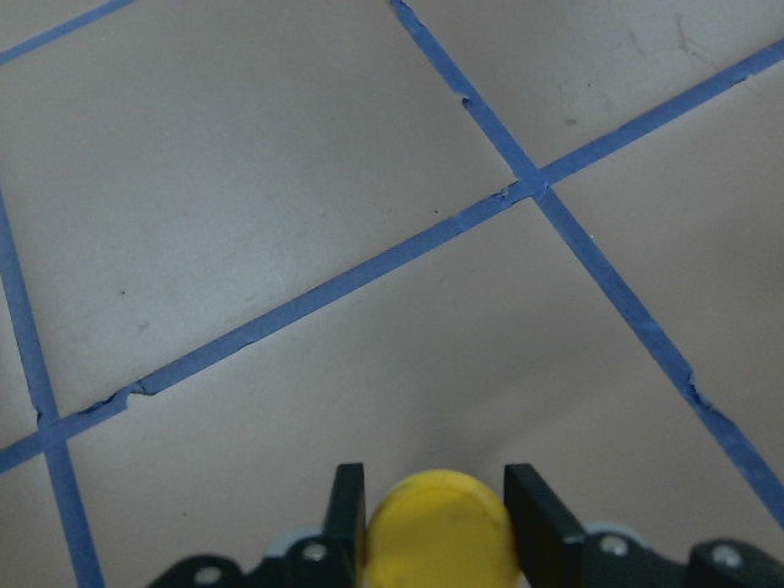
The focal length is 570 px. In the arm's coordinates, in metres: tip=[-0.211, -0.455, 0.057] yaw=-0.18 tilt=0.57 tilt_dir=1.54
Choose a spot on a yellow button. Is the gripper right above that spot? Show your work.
Yellow button: pixel (439, 532)
Where the gripper would land: (436, 499)
Gap right in the picture ≈ 0.002 m
Gap up in the picture ≈ -0.009 m
Picture right, in the arm's axes = (cos(yaw), sin(yaw)) = (cos(-0.18), sin(-0.18)) = (0.984, -0.179)
Picture up, in the arm's axes = (-sin(yaw), cos(yaw)) = (0.179, 0.984)
Move = gap right × picture right + gap up × picture up = 0.002 × (0.984, -0.179) + (-0.009) × (0.179, 0.984) = (0.000, -0.009) m
New position = tip + move = (-0.211, -0.455) + (0.000, -0.009) = (-0.211, -0.464) m
Distance to move = √(0.000² + (-0.009)²) = 0.009 m
Lined up (within 0.02 m)? 0.009 < 0.02, so yes
